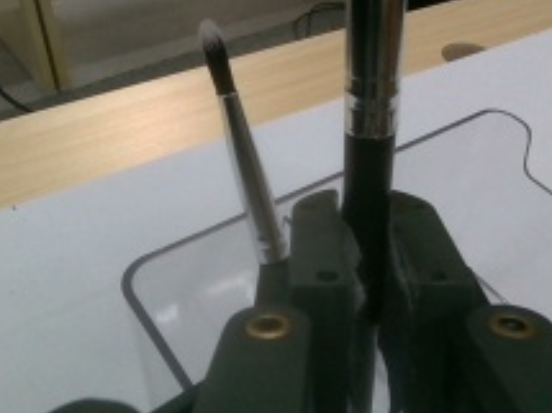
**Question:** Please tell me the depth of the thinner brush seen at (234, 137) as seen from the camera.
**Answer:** 4.0 inches

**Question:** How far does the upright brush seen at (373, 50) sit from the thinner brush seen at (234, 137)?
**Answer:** 1.3 inches

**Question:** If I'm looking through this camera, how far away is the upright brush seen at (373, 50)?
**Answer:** 3.1 inches

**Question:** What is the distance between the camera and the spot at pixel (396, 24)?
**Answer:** 3.1 inches

